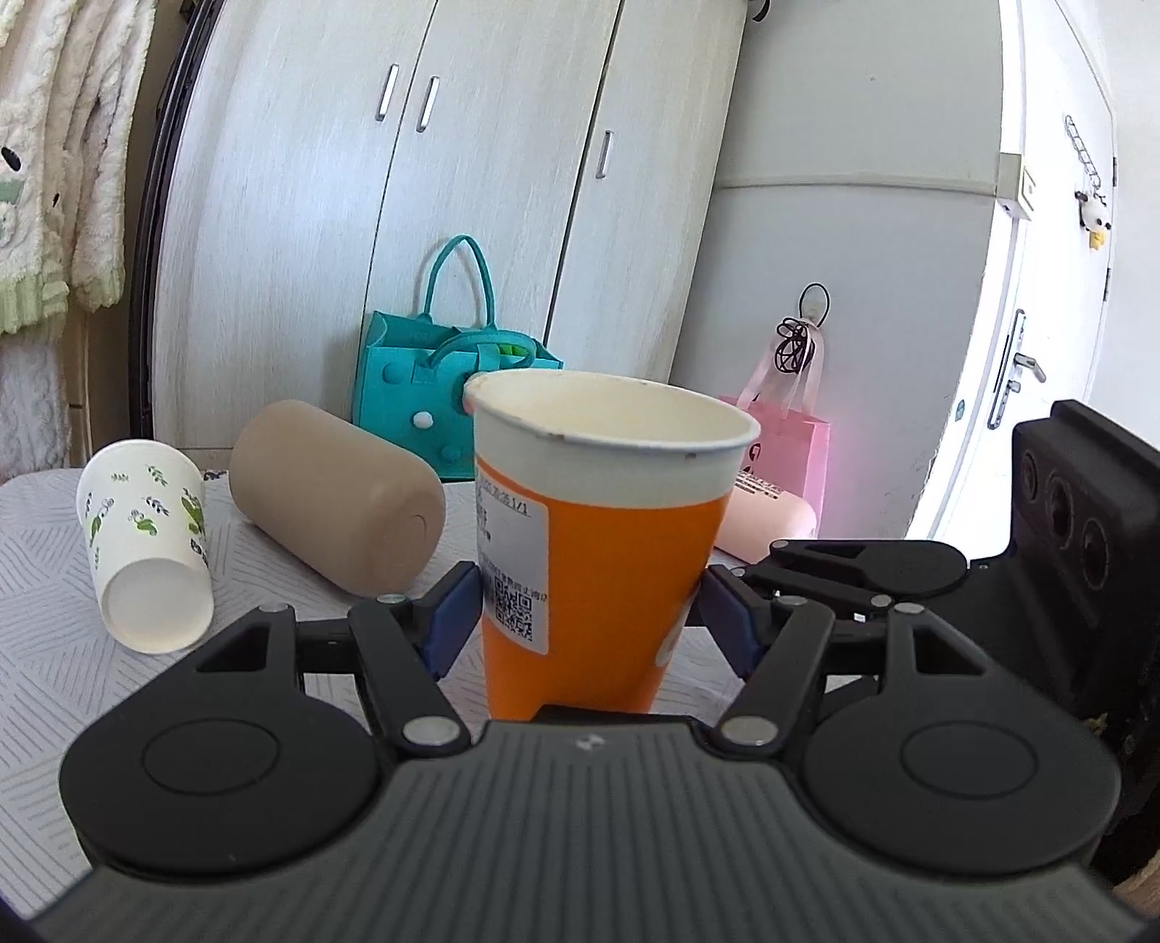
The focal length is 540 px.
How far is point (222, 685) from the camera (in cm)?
6.0
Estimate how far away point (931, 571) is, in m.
0.159
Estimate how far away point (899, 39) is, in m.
0.671
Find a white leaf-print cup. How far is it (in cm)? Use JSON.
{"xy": [148, 552], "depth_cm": 14.7}
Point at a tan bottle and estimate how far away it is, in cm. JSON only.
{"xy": [336, 493], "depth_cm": 22.2}
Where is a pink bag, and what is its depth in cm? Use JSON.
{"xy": [790, 450], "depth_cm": 85.8}
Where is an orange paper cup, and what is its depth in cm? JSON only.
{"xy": [602, 552], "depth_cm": 12.0}
